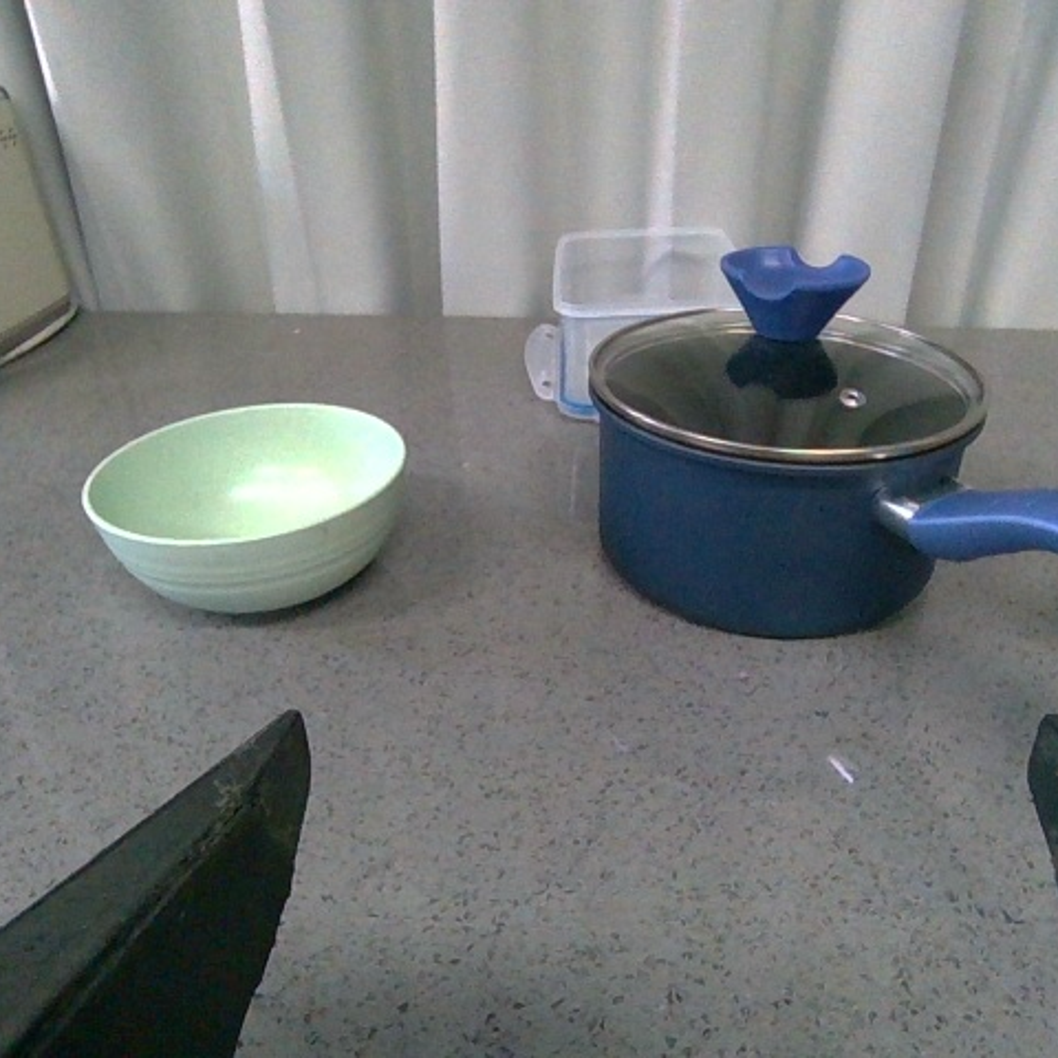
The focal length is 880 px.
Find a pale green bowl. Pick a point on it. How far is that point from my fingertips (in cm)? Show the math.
Where the fingertips would meet: at (649, 737), depth ≈ 10.0 cm
Pale green bowl: at (239, 508), depth ≈ 42.9 cm
Forward = object depth - fingertip depth = 42.9 - 10.0 = 32.9 cm
Right of the fingertips ≈ -17.5 cm
Down from the fingertips ≈ -3.8 cm
Distance = √(forward² + right² + down²) = √(32.9² + (-17.5)² + (-3.8)²) = 37.5 cm
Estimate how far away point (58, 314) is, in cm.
72.0
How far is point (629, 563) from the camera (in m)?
0.391
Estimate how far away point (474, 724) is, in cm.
32.3
